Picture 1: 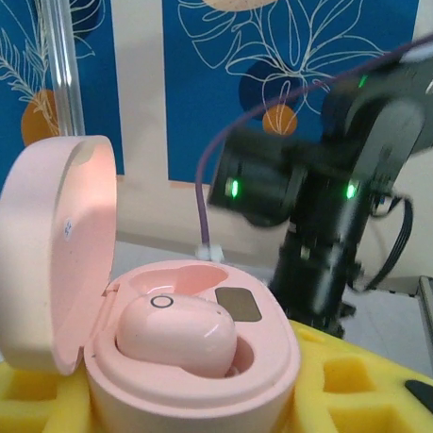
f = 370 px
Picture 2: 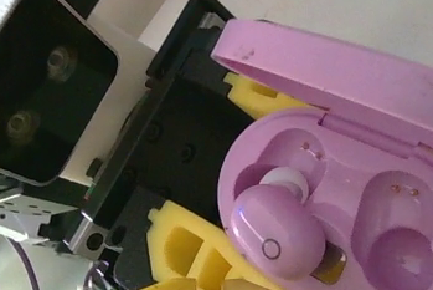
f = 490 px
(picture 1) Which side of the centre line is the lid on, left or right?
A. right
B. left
B
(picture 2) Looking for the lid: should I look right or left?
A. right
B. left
A
